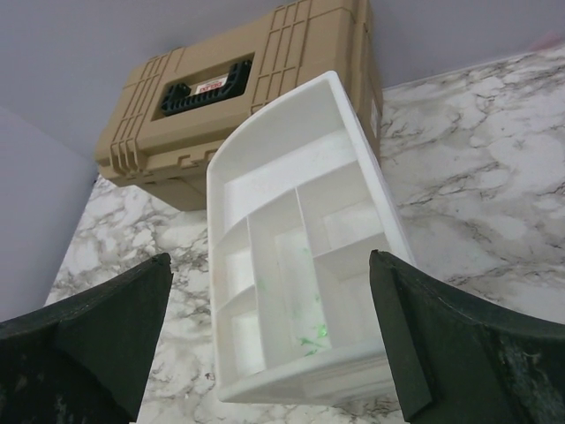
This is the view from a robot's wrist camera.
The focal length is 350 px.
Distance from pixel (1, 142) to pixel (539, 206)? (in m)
1.069 m
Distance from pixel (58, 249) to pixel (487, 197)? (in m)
0.967 m
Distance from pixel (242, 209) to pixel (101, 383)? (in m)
0.273 m
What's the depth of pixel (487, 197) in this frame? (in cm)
45.3 cm
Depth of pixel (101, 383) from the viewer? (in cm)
9.1 cm
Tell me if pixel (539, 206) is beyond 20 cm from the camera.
yep
